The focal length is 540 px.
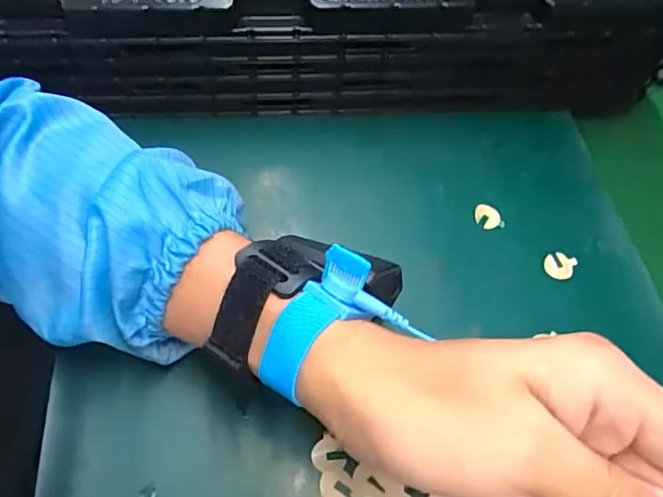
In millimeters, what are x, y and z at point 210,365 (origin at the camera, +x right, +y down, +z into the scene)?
(-66, 64, 290)

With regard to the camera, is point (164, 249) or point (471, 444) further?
point (164, 249)

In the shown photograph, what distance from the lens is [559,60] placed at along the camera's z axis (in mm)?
388

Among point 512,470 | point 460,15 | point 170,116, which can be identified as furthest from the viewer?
point 170,116

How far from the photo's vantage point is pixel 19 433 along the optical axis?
40.3cm

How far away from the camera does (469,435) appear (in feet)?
0.57

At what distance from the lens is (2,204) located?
261mm

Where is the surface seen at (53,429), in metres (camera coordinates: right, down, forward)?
(-0.147, 0.096, 0.275)

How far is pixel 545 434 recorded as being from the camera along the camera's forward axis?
0.576ft

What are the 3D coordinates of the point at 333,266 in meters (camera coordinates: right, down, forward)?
(0.001, 0.008, 0.234)

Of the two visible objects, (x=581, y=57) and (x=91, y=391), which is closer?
(x=91, y=391)

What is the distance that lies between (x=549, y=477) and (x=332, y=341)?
86 mm

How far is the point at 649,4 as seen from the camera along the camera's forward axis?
358 millimetres

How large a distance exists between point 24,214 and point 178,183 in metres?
0.08

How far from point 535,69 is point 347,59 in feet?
0.45

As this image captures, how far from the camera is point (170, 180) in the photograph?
254mm

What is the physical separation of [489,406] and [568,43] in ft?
0.97

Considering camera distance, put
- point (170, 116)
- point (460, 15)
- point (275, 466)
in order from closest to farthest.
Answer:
point (275, 466)
point (460, 15)
point (170, 116)

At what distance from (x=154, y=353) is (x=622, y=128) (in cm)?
44.8

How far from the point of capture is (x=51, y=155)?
26.9 centimetres

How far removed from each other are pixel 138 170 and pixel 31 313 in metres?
0.10

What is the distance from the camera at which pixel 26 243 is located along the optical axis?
0.26 m

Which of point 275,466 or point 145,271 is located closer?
point 145,271
